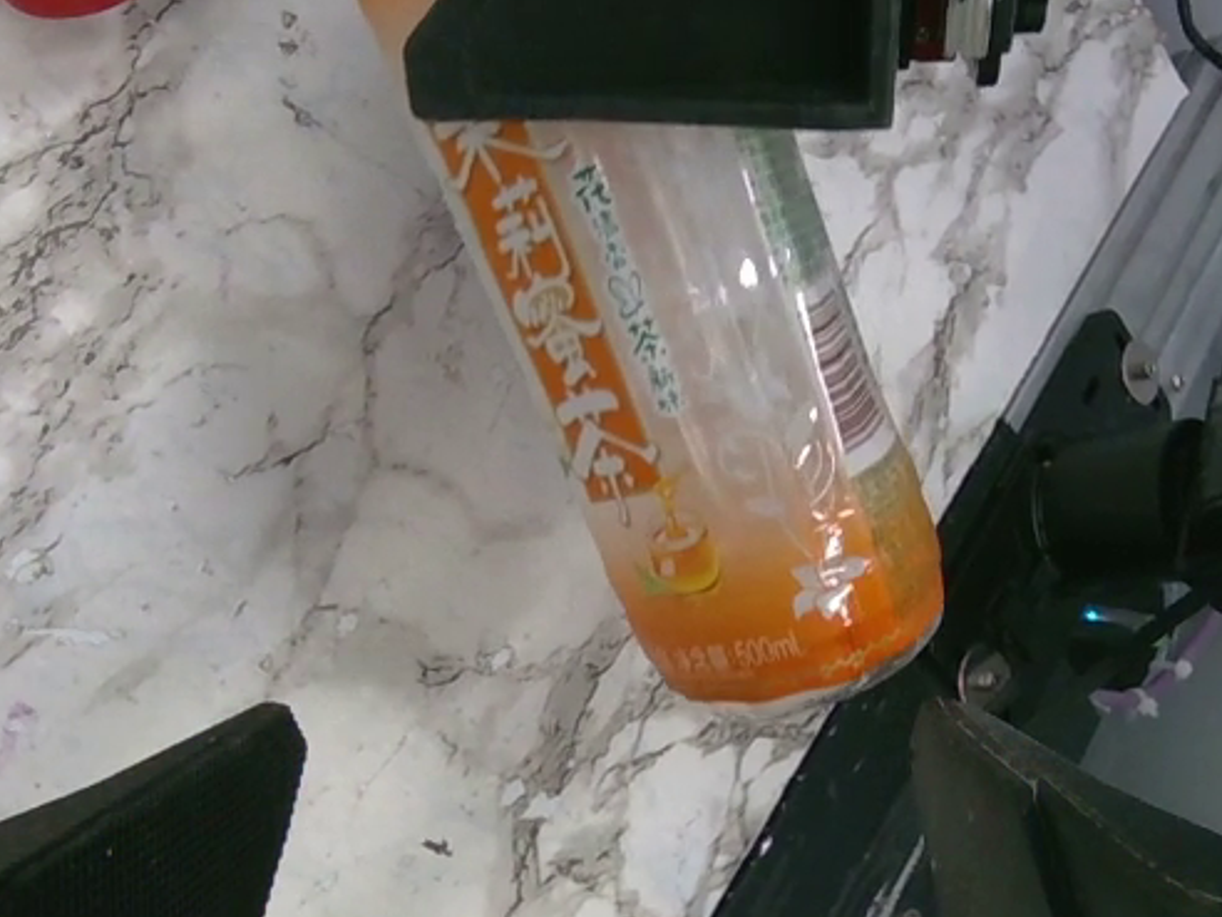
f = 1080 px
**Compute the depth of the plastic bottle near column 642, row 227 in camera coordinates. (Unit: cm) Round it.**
~18 centimeters

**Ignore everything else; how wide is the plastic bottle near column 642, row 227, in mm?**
~58 millimeters

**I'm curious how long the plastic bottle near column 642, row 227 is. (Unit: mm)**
~109 millimeters

